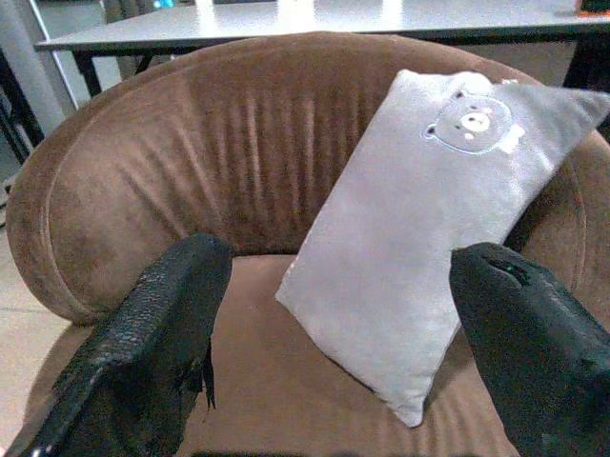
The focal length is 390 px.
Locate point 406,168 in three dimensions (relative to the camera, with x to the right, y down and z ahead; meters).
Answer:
(0.115, -0.069, 0.460)

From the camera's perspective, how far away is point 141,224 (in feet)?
2.06

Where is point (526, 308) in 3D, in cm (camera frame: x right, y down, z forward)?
(4.0, 1.5, 7.2)

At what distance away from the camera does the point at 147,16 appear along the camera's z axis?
1146 millimetres

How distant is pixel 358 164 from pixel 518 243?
224 millimetres

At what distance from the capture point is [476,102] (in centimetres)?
44.7

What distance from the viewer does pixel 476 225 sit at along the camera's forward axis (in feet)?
1.36

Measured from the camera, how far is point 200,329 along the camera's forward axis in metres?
0.08

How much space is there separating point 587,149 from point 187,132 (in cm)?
57.4

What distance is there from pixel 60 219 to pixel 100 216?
0.05 m

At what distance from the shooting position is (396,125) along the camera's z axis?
1.602 ft

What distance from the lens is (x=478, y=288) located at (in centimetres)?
8.8

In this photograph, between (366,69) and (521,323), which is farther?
(366,69)

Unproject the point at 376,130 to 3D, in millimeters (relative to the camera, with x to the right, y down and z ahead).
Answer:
(87, -126, 509)

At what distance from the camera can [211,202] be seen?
685mm

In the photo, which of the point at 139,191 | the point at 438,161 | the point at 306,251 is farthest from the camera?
the point at 139,191

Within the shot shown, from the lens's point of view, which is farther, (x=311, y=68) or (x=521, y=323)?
(x=311, y=68)

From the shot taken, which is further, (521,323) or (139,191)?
(139,191)

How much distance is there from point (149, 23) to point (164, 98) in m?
0.53

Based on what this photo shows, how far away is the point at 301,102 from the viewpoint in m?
0.65

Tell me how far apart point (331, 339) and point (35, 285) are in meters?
0.44

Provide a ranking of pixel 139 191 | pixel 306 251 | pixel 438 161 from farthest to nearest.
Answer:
1. pixel 139 191
2. pixel 306 251
3. pixel 438 161

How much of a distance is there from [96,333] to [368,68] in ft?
2.09
